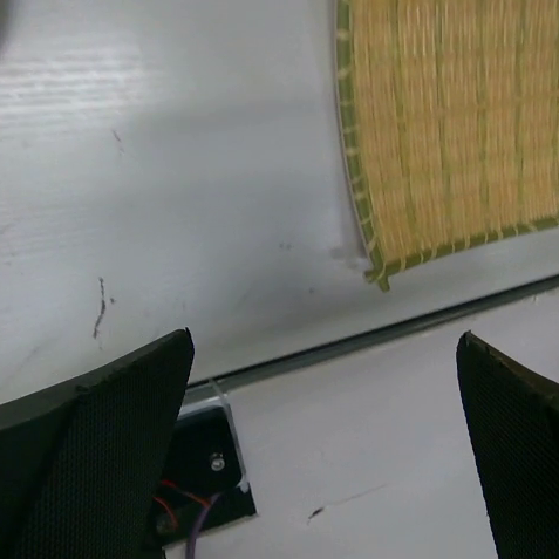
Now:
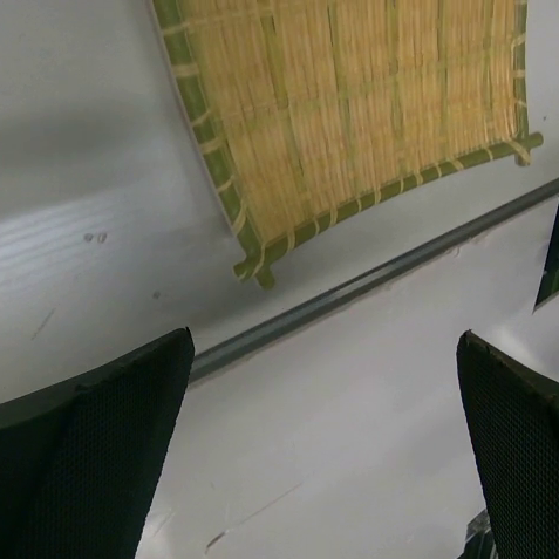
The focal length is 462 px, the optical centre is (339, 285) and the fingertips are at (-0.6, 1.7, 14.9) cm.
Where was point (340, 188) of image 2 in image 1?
[440, 233]
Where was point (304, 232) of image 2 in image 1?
[412, 260]
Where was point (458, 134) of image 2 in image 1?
[532, 204]
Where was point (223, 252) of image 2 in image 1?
[358, 268]
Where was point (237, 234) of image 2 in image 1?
[369, 253]
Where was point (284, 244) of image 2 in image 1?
[398, 265]
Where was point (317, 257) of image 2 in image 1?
[421, 281]
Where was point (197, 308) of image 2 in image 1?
[335, 304]
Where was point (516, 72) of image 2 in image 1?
out of view
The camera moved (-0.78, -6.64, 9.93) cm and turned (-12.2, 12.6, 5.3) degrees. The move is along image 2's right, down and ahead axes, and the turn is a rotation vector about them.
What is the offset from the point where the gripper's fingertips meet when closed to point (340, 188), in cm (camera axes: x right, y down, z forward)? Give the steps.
In image 1: (440, 233)
Lens distortion: small
Without the rotation = (440, 233) rotated by (12.2, -12.6, -5.3) degrees = (329, 127)
Shift in y = 127 − 188 = -61 px
Pixels from centre = 127 − 285 = -158 px
Depth = (focal length × move down − pixels from centre × move ahead) ÷ shift = (462 × (-6.64) − (-158) × 9.93) ÷ (-61) = (-3067.68 − (-1568.94)) ÷ (-61) = -1498.74 ÷ (-61) = 24.6 cm
Right of the camera = (x − centre x) × depth ÷ focal length = (340 − 339) × 24.6 ÷ 462 = 0.1 cm
Down from the camera = (y − centre y) × depth ÷ focal length = (188 − 285) × 24.6 ÷ 462 = -5.2 cm
Offset = (right, down, depth) − fingertips = (0.1, -5.2, 24.6) − (-0.6, 1.7, 14.9) = (0.7, -6.9, 9.7) cm
Between the fingers? no
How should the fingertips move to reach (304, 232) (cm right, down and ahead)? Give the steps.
In image 1: (412, 260)
Lens distortion: small
Without the rotation = (412, 260) rotated by (12.2, -12.6, -5.3) degrees = (303, 157)
Shift in y = 157 − 232 = -75 px
Pixels from centre = 157 − 285 = -128 px
Depth = (focal length × move down − pixels from centre × move ahead) ÷ shift = (462 × (-6.64) − (-128) × 9.93) ÷ (-75) = (-3067.68 − (-1271.04)) ÷ (-75) = -1796.64 ÷ (-75) = 24.0 cm
Right of the camera = (x − centre x) × depth ÷ focal length = (304 − 339) × 24.0 ÷ 462 = -1.8 cm
Down from the camera = (y − centre y) × depth ÷ focal length = (232 − 285) × 24.0 ÷ 462 = -2.8 cm
Offset = (right, down, depth) − fingertips = (-1.8, -2.8, 24.0) − (-0.6, 1.7, 14.9) = (-1.2, -4.5, 9.1) cm
Between the fingers? no
